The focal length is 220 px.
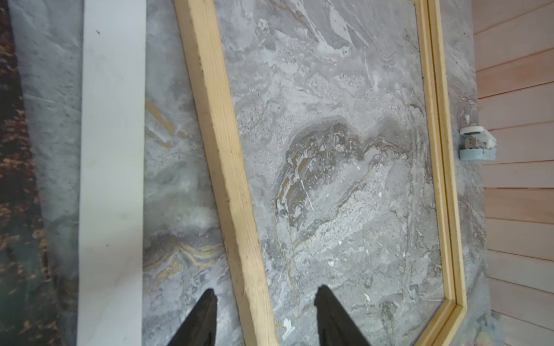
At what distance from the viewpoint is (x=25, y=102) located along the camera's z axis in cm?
8.6

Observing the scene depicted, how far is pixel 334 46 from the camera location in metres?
0.202

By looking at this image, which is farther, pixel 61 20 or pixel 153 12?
pixel 153 12

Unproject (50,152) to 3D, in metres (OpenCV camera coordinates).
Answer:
(-0.098, -0.009, 0.091)

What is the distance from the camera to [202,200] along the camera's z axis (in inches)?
5.08

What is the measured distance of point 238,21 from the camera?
5.72 inches

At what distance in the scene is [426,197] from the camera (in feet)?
1.024

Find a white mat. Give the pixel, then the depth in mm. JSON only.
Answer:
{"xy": [111, 141], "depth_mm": 103}

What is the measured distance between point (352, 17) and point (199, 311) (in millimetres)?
255

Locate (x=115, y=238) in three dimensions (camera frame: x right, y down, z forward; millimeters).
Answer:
(-79, 30, 103)

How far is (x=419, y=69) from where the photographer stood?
1.006 ft

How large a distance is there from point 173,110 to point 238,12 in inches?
3.09

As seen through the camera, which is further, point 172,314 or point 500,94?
point 500,94

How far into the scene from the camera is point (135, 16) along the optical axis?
0.360ft

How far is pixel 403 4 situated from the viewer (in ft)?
0.923

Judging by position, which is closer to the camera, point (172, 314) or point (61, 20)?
point (61, 20)

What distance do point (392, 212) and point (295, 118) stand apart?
0.540ft
